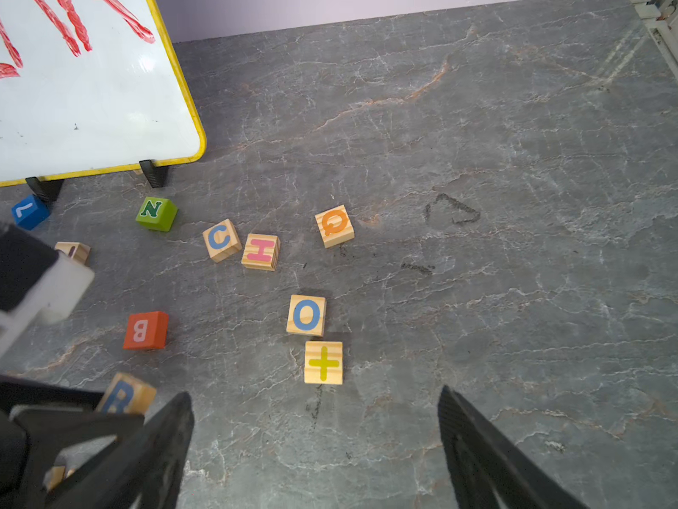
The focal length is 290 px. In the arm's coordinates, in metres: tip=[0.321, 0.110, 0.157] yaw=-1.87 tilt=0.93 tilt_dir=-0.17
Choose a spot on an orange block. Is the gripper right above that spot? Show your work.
Orange block: pixel (147, 327)
Going straight down, the gripper lands at: (344, 405)
Offset right in the picture ≈ -0.174 m
Offset up in the picture ≈ 0.055 m
Picture right, in the arm's axes = (cos(yaw), sin(yaw)) = (cos(-1.87), sin(-1.87)) = (-0.295, -0.956)
Picture up, in the arm's axes = (-sin(yaw), cos(yaw)) = (0.956, -0.295)
Move = offset right * picture right + offset up * picture up = -0.174 * (-0.295, -0.956) + 0.055 * (0.956, -0.295) = (0.104, 0.150) m
New position = tip + move = (0.321, 0.110) + (0.104, 0.150) = (0.425, 0.260) m
Length of the move = sqrt(0.104^2 + 0.150^2) = 0.183 m
Lined up (within 0.02 m)? 0.183 >= 0.02, so no
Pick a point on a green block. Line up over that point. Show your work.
Green block: pixel (158, 211)
Going straight down, the gripper lands at: (344, 405)
Offset right in the picture ≈ -0.189 m
Offset up in the picture ≈ 0.167 m
Picture right, in the arm's axes = (cos(yaw), sin(yaw)) = (cos(-1.87), sin(-1.87)) = (-0.295, -0.956)
Picture up, in the arm's axes = (-sin(yaw), cos(yaw)) = (0.956, -0.295)
Move = offset right * picture right + offset up * picture up = -0.189 * (-0.295, -0.956) + 0.167 * (0.956, -0.295) = (0.215, 0.131) m
New position = tip + move = (0.321, 0.110) + (0.215, 0.131) = (0.536, 0.241) m
Length of the move = sqrt(0.215^2 + 0.131^2) = 0.252 m
Lined up before moving (within 0.02 m)? 0.252 >= 0.02, so no
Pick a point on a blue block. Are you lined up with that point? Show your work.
Blue block: pixel (31, 213)
Going straight down, the gripper lands at: (344, 405)
Offset right in the picture ≈ -0.359 m
Offset up in the picture ≈ 0.181 m
Picture right, in the arm's axes = (cos(yaw), sin(yaw)) = (cos(-1.87), sin(-1.87)) = (-0.295, -0.956)
Picture up, in the arm's axes = (-sin(yaw), cos(yaw)) = (0.956, -0.295)
Move = offset right * picture right + offset up * picture up = -0.359 * (-0.295, -0.956) + 0.181 * (0.956, -0.295) = (0.279, 0.290) m
New position = tip + move = (0.321, 0.110) + (0.279, 0.290) = (0.600, 0.400) m
Length of the move = sqrt(0.279^2 + 0.290^2) = 0.402 m
Lined up (within 0.02 m)? 0.402 >= 0.02, so no
